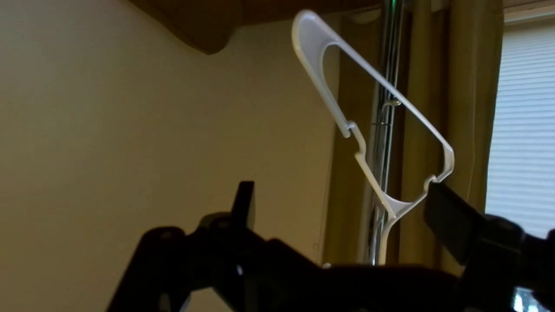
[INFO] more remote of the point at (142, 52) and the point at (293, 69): point at (293, 69)
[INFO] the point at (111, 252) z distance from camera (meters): 1.2
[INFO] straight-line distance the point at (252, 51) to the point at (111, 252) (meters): 1.1
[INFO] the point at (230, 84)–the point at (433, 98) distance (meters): 1.0
